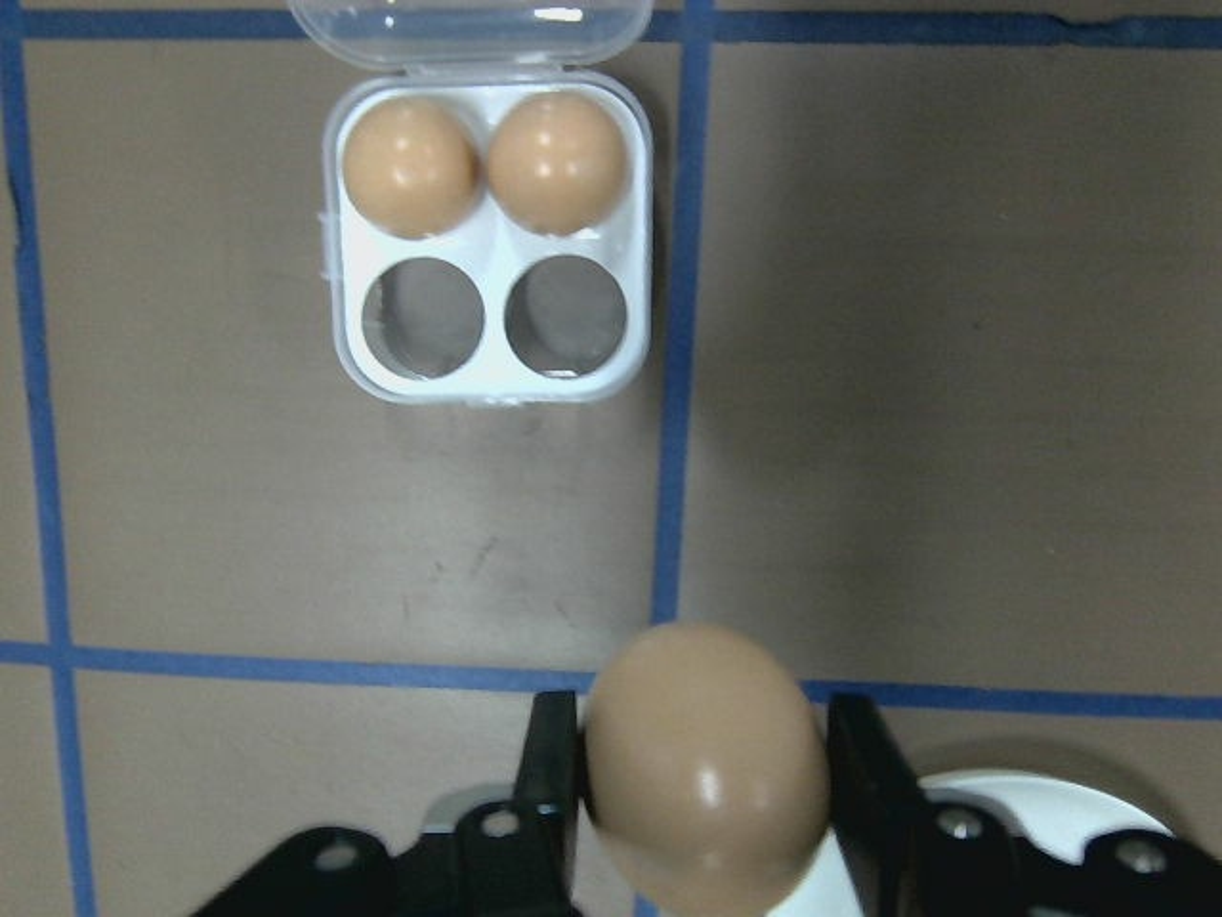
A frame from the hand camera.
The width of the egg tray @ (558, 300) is 10.3 centimetres.
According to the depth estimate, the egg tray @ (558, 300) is 30.6 centimetres from the camera.
